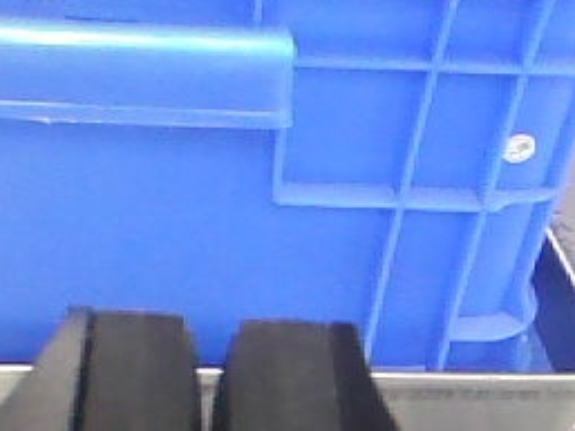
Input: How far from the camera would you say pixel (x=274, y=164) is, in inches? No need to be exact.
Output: 13 in
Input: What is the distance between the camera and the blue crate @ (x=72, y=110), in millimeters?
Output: 299 mm
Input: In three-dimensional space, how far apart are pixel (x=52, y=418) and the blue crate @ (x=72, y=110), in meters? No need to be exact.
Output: 0.21 m
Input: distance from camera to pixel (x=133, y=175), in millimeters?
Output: 331 mm
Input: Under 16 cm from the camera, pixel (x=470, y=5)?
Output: no
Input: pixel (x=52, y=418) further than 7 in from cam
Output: no
